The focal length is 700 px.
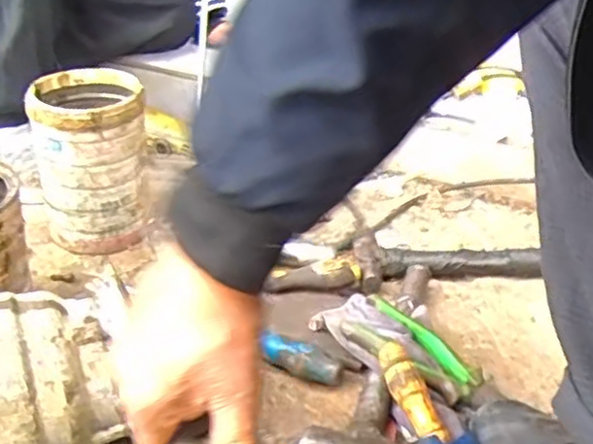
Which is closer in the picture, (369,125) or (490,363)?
(369,125)

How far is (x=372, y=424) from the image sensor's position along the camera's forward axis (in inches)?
23.91

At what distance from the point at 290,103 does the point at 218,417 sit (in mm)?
170

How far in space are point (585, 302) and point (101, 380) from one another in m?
0.368

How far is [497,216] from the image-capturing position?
0.962 meters

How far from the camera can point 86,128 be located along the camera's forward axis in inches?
30.07

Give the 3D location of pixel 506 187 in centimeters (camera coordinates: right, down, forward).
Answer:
(29.6, -4.8, 98.9)

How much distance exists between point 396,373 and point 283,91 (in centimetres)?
37.0

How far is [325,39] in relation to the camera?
316 millimetres

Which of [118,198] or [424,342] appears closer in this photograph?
[424,342]

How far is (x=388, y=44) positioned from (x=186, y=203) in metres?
0.128

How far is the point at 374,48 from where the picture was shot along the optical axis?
31.0 cm

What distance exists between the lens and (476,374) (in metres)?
0.667

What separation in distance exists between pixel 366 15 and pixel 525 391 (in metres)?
0.513

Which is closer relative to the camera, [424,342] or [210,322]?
[210,322]

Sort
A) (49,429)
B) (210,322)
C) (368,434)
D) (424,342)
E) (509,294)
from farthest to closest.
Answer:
1. (509,294)
2. (424,342)
3. (368,434)
4. (49,429)
5. (210,322)

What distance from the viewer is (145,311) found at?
1.291 ft

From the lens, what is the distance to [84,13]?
1.077m

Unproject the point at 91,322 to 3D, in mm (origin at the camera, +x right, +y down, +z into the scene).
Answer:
(-161, 78, 559)

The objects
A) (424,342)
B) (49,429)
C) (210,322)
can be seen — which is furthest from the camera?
(424,342)

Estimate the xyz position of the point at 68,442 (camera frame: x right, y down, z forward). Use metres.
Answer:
(-0.169, 0.163, 0.532)

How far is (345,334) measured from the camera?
686 mm

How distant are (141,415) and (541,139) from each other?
32.1cm
